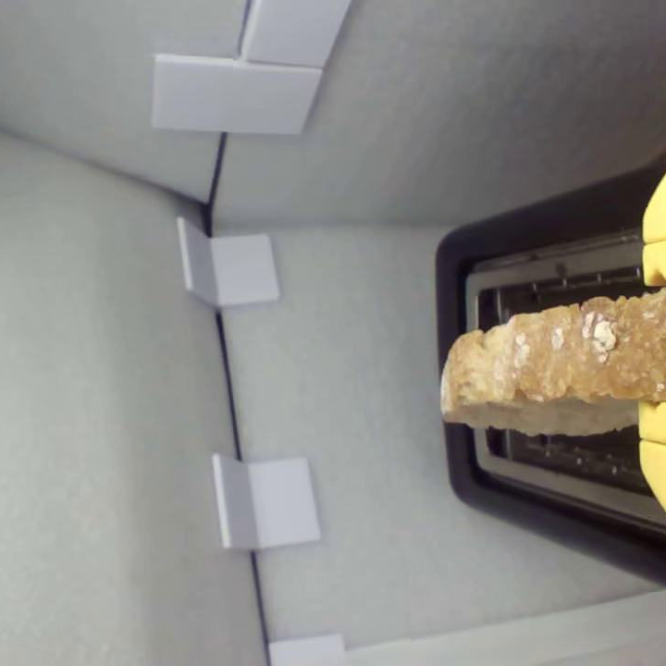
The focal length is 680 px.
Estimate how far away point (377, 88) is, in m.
0.532
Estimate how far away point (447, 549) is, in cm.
59.6
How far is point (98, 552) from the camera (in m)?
0.424
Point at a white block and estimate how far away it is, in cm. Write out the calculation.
Pixel: (215, 93)
Edges: (153, 90), (312, 102)
Apparent size = √((312 − 153)² + (102 − 90)²) = 159 px
Physical size ≈ 12.2 cm
Depth = focal length × physical size / apparent size = 680 × 12.2 / 159 = 52.2 cm
